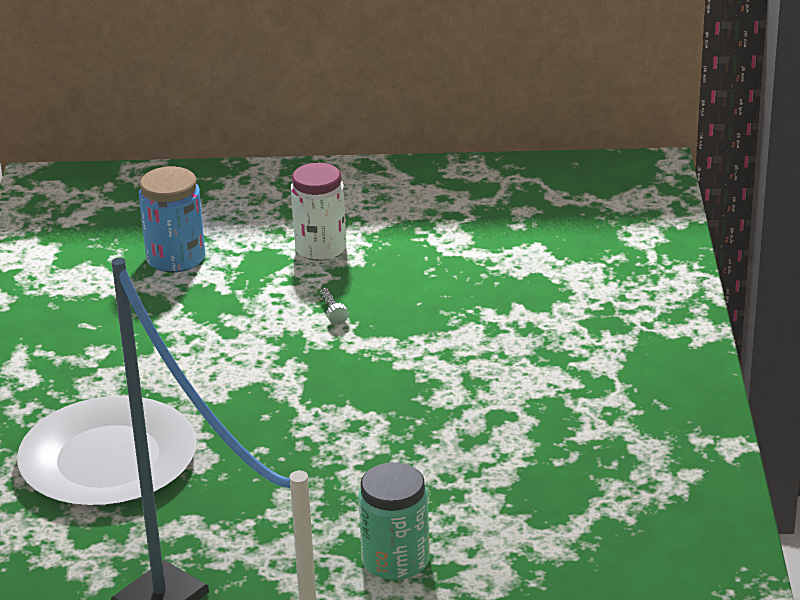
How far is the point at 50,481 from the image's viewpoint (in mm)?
2483

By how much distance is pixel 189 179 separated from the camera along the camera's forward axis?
2850 mm

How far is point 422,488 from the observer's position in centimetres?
228.3

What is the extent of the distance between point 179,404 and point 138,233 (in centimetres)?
43.8

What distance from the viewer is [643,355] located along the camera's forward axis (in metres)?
2.687

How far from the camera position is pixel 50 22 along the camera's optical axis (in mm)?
3042

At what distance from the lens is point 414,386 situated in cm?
264.4

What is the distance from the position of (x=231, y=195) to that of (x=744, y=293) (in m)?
0.977

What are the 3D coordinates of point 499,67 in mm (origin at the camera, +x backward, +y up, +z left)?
(-3078, 351, -150)

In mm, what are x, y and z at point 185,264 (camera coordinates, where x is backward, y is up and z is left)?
(-2883, 50, 303)

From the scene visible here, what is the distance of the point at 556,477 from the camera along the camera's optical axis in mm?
2478

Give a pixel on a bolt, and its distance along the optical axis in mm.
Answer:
(334, 309), 2753 mm

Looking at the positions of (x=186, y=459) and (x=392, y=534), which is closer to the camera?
(x=392, y=534)

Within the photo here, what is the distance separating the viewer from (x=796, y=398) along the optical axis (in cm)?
351.9

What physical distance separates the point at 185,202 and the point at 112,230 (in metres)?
0.205

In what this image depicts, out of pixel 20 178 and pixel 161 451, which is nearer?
pixel 161 451

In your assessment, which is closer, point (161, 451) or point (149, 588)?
point (149, 588)

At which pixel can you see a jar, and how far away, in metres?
(318, 211), 2.855 metres

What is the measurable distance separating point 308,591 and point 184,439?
1.631ft
